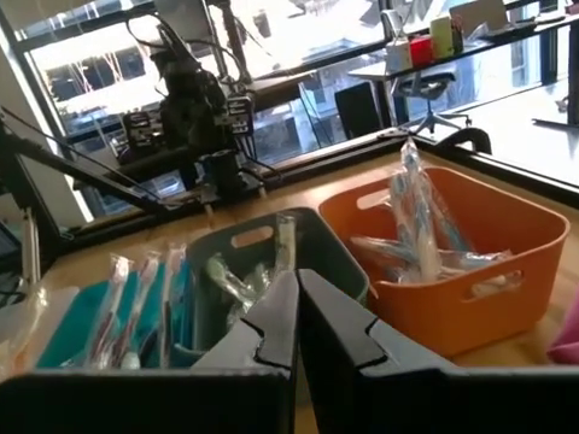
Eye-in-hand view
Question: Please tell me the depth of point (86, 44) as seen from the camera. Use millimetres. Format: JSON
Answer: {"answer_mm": 3158}

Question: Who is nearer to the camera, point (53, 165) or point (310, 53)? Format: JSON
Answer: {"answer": "point (53, 165)"}

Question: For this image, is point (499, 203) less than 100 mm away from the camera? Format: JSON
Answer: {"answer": false}

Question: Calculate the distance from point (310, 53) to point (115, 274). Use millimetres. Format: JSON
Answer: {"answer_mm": 3524}

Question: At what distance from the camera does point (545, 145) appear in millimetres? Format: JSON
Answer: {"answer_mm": 2933}

